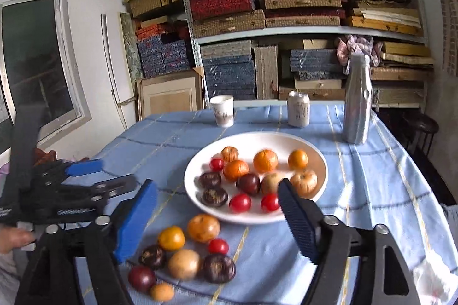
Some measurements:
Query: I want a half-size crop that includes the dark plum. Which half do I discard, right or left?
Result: Right.
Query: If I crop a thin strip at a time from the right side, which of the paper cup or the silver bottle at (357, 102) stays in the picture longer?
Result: The paper cup.
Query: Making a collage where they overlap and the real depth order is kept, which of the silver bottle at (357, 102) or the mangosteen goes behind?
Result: The silver bottle.
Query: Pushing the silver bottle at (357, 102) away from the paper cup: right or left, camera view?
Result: Right.
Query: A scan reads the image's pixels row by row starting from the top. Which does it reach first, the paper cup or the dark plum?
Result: The paper cup.
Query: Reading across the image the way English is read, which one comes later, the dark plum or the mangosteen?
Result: The mangosteen.
